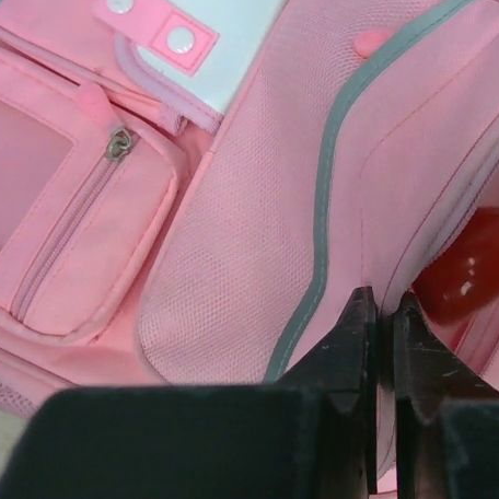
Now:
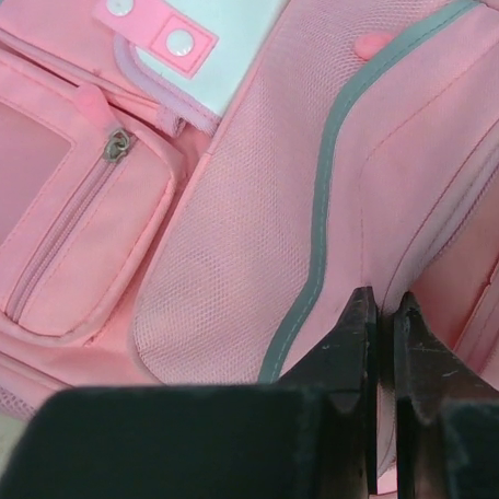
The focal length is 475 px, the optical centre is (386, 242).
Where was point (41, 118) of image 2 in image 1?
[42, 117]
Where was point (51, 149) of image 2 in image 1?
[54, 148]
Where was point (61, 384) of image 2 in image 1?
[66, 383]
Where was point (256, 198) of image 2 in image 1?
[259, 196]
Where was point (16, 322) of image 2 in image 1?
[21, 321]
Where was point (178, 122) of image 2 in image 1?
[180, 120]
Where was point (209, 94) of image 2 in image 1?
[211, 92]
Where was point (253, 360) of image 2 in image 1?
[259, 359]
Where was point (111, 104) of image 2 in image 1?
[112, 103]
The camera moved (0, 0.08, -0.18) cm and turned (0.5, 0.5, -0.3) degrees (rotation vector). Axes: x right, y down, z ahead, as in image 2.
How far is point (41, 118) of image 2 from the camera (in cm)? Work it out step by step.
Match in image 1: (42, 117)
Lens distortion: too large to triangulate
Estimated depth ~ 23.7 cm
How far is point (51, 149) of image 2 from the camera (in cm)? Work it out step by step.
Match in image 1: (54, 148)
Lens distortion: too large to triangulate
Estimated depth ~ 23.7 cm
